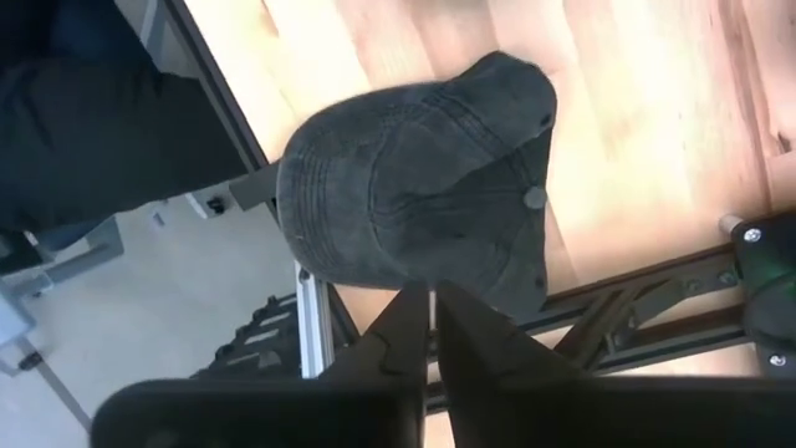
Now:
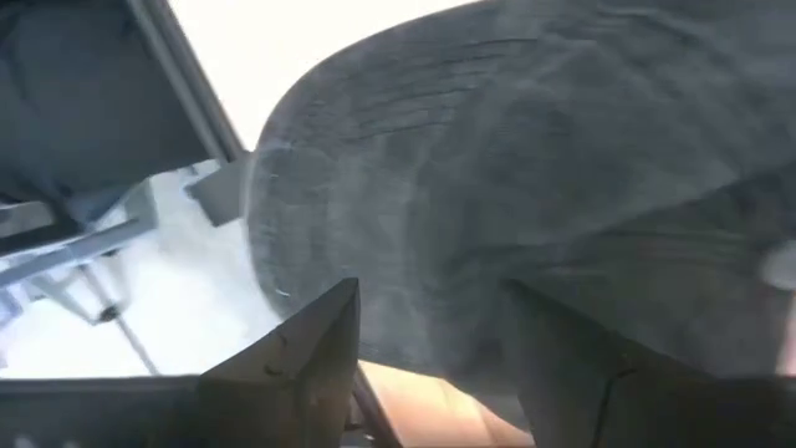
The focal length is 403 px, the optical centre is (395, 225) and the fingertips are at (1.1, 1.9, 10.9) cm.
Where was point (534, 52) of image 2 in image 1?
[418, 111]
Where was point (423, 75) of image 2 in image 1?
[371, 120]
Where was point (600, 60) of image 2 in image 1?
[440, 115]
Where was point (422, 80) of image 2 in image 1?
[371, 122]
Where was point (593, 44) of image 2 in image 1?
[438, 109]
